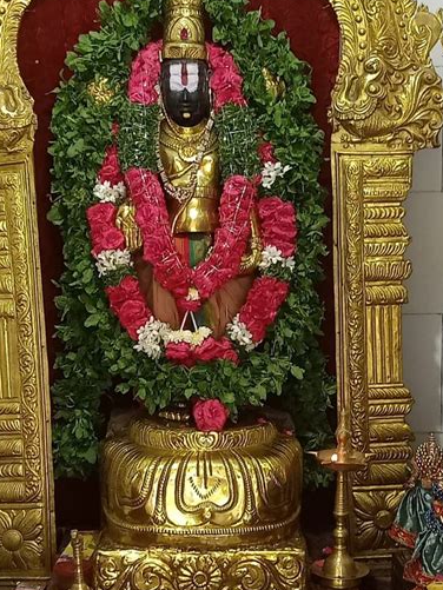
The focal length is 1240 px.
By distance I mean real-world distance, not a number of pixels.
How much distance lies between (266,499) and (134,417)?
659mm

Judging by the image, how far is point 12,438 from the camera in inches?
187

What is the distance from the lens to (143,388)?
452 cm

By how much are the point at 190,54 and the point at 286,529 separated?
1.74m

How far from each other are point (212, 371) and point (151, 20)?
1.33m

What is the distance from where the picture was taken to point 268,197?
462 cm

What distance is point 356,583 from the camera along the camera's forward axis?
4.40 meters

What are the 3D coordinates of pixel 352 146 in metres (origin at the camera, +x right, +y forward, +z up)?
(0.49, 4.69, 0.56)

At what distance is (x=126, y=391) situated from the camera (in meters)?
4.62

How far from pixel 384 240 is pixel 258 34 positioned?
0.91m

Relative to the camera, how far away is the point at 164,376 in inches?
178

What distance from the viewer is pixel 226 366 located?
14.8ft

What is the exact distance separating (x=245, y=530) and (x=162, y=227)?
111 cm

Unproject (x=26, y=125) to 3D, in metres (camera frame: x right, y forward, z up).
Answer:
(-0.72, 4.60, 0.63)

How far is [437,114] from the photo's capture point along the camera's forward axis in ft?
15.3

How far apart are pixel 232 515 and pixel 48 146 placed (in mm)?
1592

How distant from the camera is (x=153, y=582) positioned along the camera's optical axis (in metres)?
4.29

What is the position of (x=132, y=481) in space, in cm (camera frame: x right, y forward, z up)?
(-31, 437, -66)
